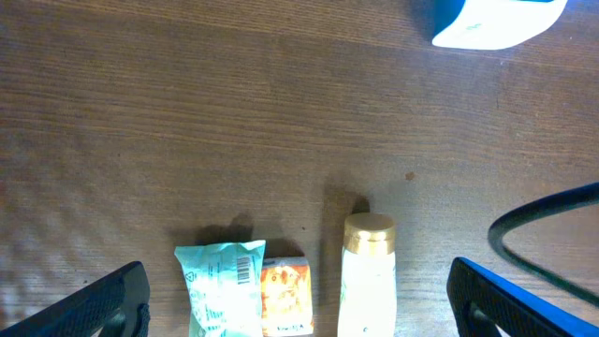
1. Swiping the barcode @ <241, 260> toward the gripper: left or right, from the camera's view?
Right
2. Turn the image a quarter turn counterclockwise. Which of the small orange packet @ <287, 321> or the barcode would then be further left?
The barcode
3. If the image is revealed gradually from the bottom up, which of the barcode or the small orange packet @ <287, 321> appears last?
The barcode
